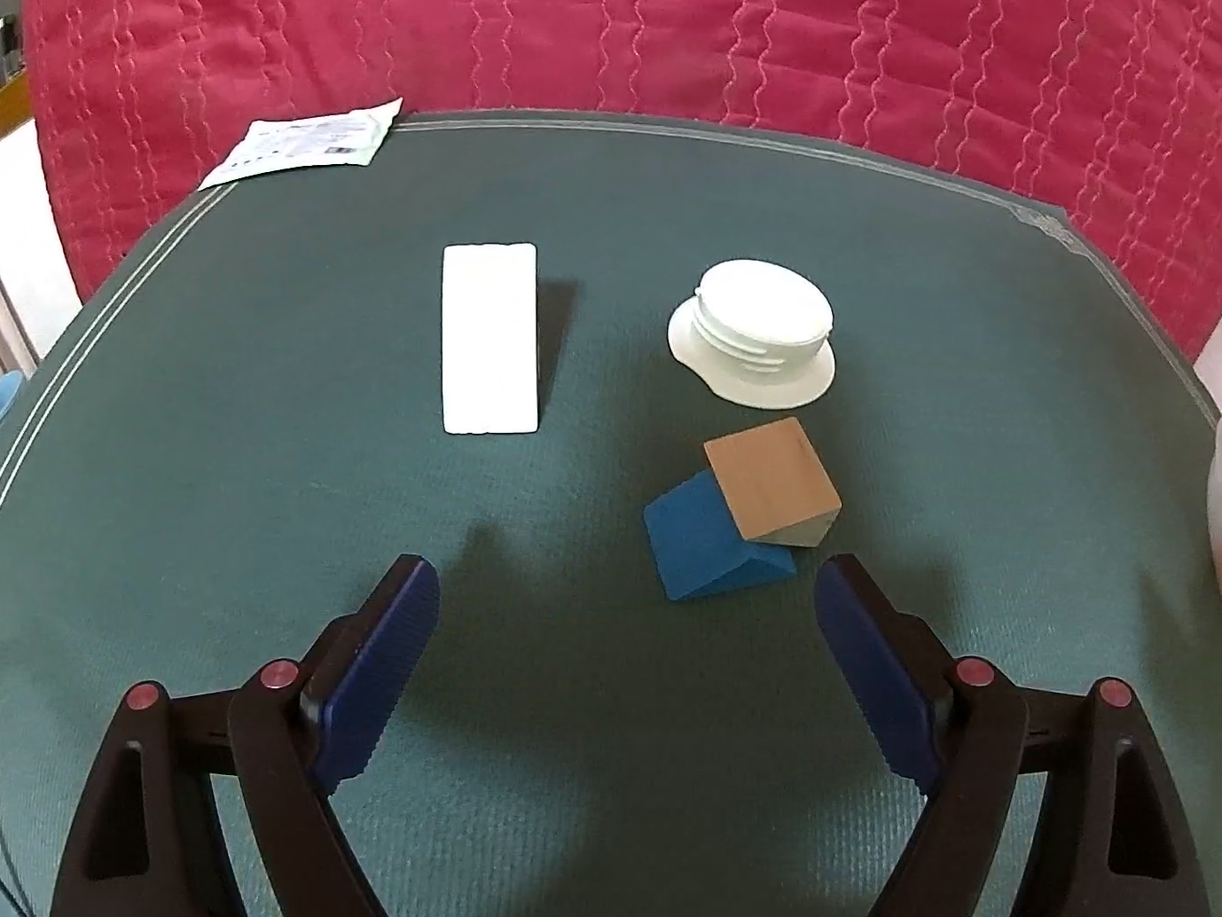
1. With equal real widths, which would appear narrower in the image: the round white cap at <755, 331> or the paper slip?
the paper slip
2. If two balls were rolled at equal speed straight from the camera, one to the blue wedge and one to the paper slip, which object would be hit first, the blue wedge or the paper slip?
the blue wedge
3. Which side of the paper slip is the inner side, facing the round white cap at <755, 331>, in the image, left or right?
right
4. If a robot asked for the item further right, in the camera's view, chose wrongly, which did it take, the brown block at <772, 488> or the paper slip?
the paper slip
5. If a pointer landed on the blue wedge when it was meant for the white block at <489, 340>, which direction would correct it, right or left?
left
